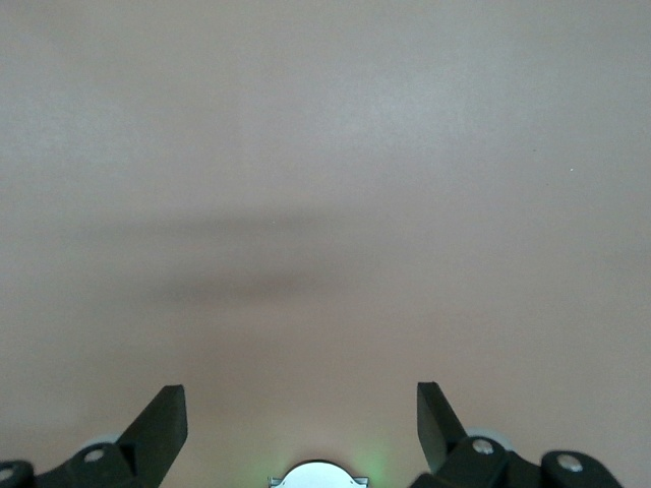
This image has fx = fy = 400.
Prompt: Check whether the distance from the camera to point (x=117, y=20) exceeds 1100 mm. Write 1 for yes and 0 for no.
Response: 0

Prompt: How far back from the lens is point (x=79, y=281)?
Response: ~664 mm

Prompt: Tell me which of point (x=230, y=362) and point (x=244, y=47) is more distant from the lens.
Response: point (x=230, y=362)

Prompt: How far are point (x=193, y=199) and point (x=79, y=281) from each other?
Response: ~250 mm

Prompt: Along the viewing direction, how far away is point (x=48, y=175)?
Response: ~624 mm

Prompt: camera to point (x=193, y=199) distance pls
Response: ~626 mm

